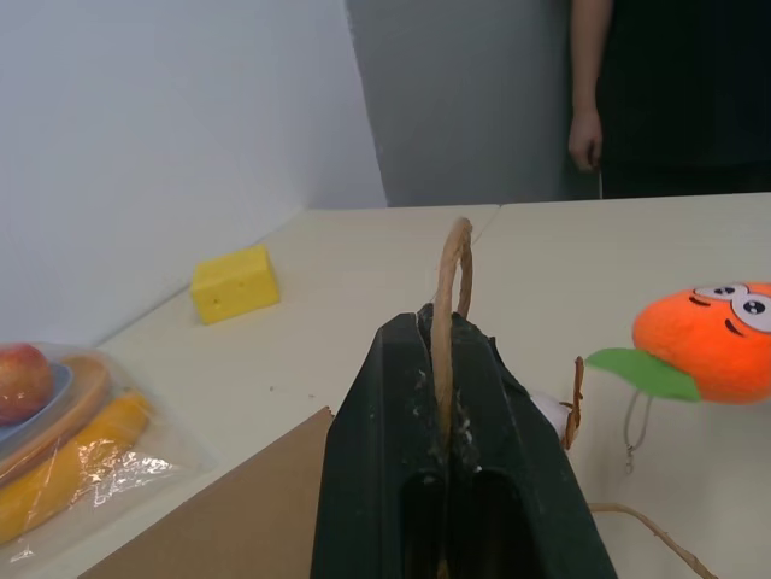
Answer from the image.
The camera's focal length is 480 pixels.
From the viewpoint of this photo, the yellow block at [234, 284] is 57 cm away.
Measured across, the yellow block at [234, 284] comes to 10 cm.
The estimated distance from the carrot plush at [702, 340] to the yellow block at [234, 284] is 49 cm.
